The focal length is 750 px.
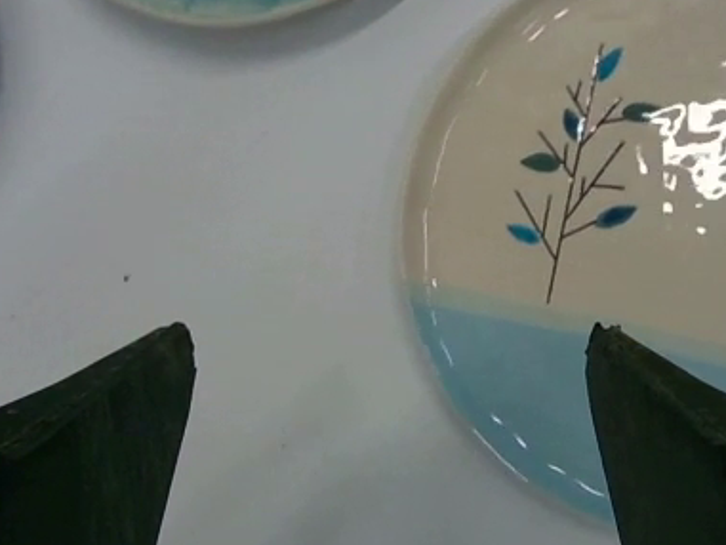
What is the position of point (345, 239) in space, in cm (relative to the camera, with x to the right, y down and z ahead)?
(-0.6, -1.3, 29.4)

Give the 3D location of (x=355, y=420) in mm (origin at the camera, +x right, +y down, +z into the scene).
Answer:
(-3, 58, 296)

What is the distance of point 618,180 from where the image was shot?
0.831ft

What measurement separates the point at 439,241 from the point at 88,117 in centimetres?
16.7

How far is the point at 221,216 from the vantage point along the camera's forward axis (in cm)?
31.2

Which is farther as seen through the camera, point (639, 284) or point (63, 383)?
point (639, 284)

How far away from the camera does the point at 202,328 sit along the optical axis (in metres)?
0.318

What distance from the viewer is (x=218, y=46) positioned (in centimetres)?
31.0

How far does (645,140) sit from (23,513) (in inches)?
8.75

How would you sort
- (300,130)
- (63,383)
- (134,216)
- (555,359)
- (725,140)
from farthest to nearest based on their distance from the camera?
(134,216) → (300,130) → (555,359) → (725,140) → (63,383)

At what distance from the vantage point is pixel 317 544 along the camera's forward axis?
0.304m

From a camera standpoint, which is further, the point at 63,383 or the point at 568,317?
the point at 568,317

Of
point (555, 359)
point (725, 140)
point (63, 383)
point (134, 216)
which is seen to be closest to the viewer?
point (63, 383)

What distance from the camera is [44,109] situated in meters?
0.341

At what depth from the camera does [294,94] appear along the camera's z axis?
0.980 ft

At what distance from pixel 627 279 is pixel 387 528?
0.133 m

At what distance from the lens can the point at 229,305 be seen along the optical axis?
1.027ft

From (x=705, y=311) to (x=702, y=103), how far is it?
0.231 feet

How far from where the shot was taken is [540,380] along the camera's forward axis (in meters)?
0.267

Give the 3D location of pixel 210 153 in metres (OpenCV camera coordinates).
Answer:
(-0.062, -0.049, 0.313)

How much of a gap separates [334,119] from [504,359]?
0.113 metres

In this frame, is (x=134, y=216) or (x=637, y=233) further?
(x=134, y=216)

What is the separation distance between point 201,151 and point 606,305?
17.4 cm
